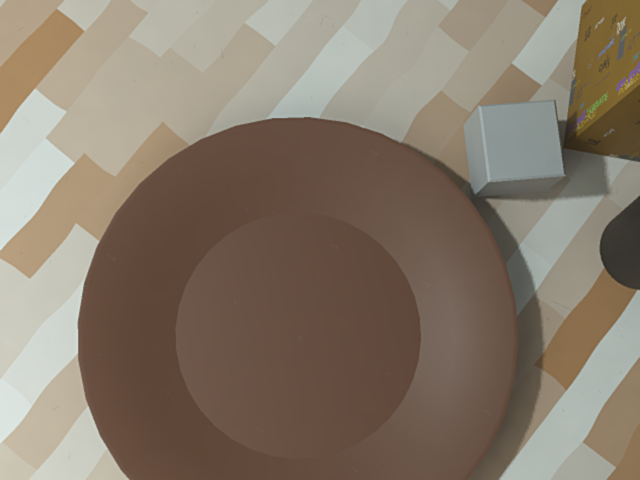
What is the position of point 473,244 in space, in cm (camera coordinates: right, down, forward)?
(8.9, 0.3, 60.6)

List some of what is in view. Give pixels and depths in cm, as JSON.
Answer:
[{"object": "cube", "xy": [514, 148], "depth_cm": 59.2}]

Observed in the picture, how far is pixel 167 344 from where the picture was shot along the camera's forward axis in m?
0.600

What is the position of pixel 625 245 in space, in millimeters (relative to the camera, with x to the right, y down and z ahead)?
(167, 3, 576)

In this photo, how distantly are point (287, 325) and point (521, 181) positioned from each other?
0.157m

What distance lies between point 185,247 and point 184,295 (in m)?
0.028

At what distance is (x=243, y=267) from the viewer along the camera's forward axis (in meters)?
0.612

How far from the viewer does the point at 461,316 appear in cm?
60.7

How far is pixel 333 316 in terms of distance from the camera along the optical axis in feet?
2.003

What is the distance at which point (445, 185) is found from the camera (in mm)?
607

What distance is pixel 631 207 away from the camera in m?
0.574

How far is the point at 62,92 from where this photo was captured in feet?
2.051

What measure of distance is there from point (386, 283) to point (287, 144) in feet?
0.327

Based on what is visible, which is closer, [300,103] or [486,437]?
[486,437]

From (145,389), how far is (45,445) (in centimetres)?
6.5

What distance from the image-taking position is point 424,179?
61.0 centimetres
